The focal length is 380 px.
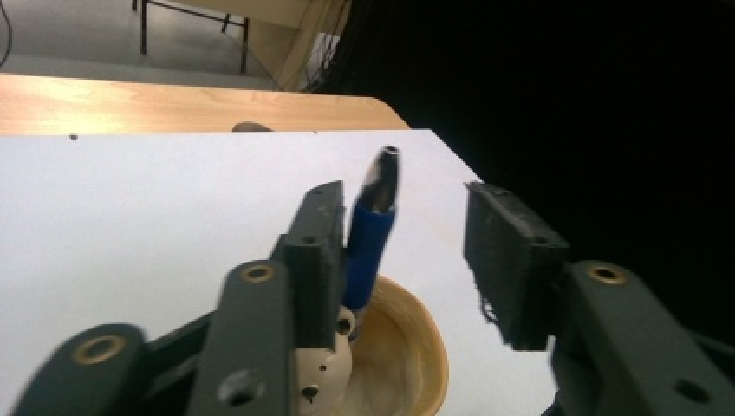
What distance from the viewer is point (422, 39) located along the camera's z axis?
1191 millimetres

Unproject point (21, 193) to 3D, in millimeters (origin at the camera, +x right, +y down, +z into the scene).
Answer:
(-190, -8, 206)

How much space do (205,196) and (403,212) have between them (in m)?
0.172

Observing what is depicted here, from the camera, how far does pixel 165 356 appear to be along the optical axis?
0.065 meters

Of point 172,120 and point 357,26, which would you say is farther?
point 357,26

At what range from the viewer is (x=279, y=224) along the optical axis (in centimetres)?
27.4

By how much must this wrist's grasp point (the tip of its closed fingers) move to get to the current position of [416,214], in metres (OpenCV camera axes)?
(0.037, 0.004, 0.250)

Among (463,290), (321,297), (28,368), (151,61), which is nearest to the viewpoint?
(321,297)

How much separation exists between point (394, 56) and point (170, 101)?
104.7cm

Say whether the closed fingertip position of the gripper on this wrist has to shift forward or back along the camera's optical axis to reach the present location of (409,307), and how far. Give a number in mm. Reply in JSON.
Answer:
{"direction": "forward", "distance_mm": 58}

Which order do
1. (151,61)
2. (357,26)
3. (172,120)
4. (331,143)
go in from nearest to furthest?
(172,120), (331,143), (357,26), (151,61)

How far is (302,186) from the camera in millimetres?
316

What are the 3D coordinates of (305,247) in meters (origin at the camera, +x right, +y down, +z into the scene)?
(-0.012, 0.008, 0.075)

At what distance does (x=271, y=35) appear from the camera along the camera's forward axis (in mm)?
1781

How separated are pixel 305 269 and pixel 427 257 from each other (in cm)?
25.5

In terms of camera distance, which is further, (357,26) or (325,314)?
(357,26)

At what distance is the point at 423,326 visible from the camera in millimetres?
165

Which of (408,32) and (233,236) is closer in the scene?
(233,236)

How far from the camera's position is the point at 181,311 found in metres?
0.199

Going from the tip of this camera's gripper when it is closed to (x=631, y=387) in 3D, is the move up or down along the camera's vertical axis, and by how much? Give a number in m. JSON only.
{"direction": "down", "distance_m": 0.022}

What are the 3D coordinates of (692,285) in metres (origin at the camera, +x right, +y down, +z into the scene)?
(0.716, 0.170, 0.823)

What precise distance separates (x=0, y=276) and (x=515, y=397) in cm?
30.0

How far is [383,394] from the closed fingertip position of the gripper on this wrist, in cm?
10.7

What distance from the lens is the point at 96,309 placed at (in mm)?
182

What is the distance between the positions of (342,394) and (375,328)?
7.5 cm

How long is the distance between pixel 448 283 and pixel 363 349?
0.462ft

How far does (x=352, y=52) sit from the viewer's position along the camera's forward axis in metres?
1.366
